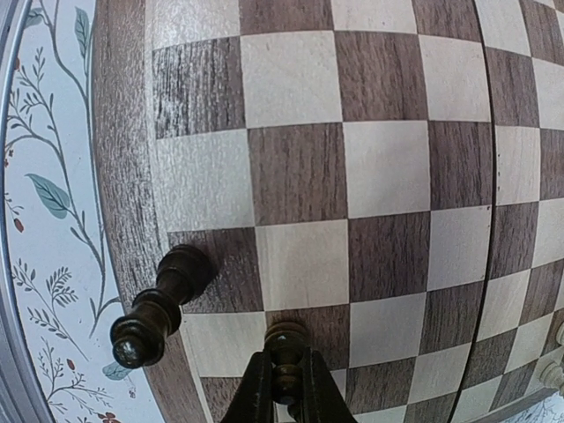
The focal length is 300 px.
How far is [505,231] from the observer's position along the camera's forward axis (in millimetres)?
97

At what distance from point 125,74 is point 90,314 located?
0.386ft

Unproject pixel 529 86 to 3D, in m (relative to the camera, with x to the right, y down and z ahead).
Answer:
(0.100, -0.050, 0.087)

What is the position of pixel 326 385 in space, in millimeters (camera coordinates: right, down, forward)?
(11, 46, 69)

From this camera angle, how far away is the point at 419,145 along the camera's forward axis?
91mm

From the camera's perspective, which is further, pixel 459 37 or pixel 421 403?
pixel 421 403

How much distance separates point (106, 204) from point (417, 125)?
0.11 meters

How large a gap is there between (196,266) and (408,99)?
0.281 feet

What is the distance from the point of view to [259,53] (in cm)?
8.5

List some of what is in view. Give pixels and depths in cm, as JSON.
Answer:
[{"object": "board", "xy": [388, 167], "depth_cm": 9.2}]

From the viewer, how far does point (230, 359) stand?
4.10 inches

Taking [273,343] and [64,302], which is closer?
[273,343]

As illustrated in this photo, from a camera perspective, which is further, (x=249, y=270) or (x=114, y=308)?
(x=114, y=308)

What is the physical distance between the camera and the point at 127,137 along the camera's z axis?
0.291 feet

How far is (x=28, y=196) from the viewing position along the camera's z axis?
0.12 metres

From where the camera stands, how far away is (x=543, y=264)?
10.1cm

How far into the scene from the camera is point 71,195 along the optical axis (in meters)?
0.12
